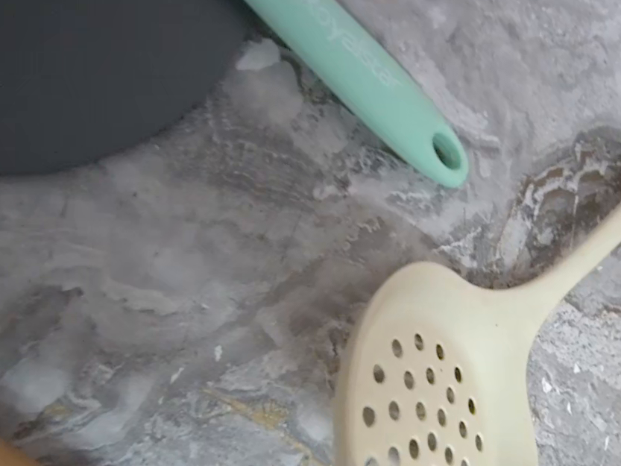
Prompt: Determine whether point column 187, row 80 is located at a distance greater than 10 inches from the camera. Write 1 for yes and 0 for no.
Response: 0

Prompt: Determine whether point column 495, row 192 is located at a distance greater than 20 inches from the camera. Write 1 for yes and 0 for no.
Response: 0

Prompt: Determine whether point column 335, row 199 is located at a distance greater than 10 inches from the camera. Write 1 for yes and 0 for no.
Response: 0

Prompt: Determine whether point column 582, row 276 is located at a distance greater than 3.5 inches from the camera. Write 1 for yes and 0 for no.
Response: 1

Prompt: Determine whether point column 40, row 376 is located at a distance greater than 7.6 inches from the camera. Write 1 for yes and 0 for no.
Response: 0

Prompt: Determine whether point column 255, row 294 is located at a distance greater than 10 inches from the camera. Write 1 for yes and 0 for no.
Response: 0

